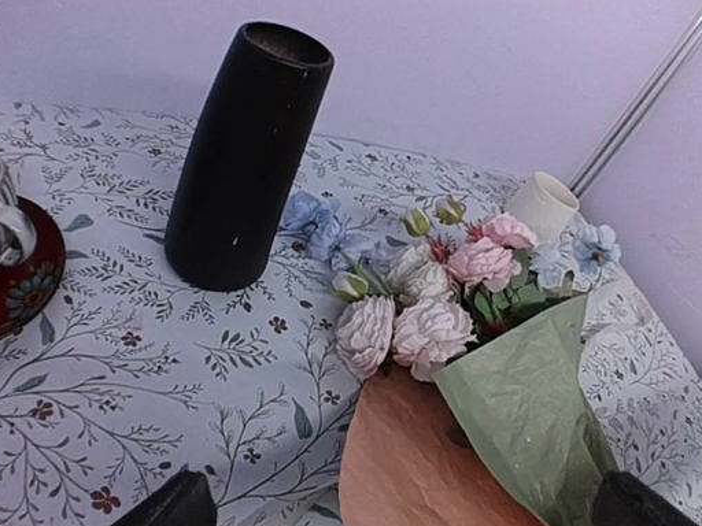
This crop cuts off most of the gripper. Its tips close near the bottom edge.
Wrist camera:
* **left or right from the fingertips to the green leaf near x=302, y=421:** Left.
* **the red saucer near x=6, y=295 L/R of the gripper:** Left.
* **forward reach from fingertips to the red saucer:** 16.7 cm.
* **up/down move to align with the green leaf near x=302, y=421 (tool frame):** Down by 16.4 cm.
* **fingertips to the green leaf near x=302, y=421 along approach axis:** 19.3 cm.
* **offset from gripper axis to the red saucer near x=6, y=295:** Left by 30.1 cm, then down by 4.5 cm.
